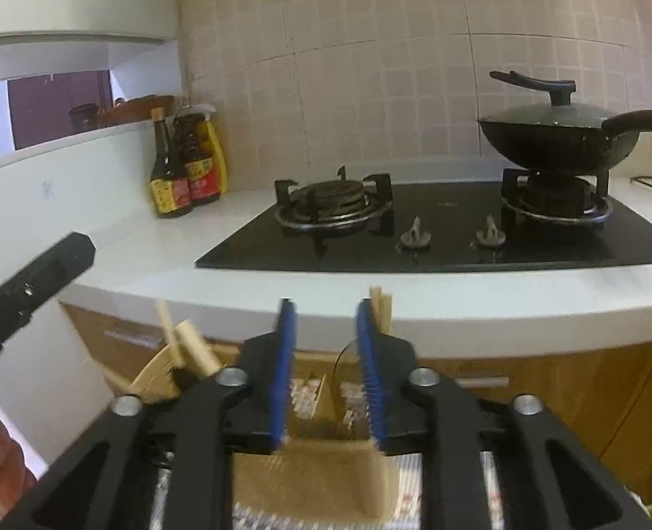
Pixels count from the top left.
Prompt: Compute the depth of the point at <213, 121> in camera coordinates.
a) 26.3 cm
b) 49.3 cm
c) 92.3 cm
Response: c) 92.3 cm

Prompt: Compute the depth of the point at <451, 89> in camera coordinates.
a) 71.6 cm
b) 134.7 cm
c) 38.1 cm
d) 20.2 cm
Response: a) 71.6 cm

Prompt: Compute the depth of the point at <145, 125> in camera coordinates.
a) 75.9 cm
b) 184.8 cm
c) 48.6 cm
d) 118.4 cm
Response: a) 75.9 cm

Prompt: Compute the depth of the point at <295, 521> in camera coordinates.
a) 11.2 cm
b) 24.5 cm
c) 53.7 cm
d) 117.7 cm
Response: b) 24.5 cm

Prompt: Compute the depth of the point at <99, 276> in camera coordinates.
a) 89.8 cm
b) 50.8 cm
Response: b) 50.8 cm

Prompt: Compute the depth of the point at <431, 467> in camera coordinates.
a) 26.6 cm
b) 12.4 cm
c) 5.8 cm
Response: c) 5.8 cm

